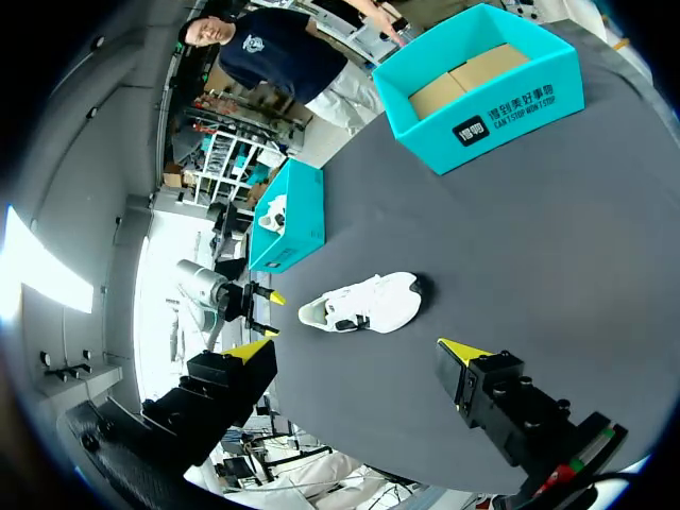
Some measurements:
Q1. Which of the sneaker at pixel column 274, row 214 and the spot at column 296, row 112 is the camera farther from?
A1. the spot at column 296, row 112

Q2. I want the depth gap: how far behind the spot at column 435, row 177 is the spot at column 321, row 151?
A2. 215.6 cm

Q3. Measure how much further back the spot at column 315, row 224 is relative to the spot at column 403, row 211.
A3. 21.1 cm

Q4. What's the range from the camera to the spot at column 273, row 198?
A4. 87.6 cm

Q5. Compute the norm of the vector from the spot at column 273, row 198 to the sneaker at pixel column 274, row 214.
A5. 10.8 cm

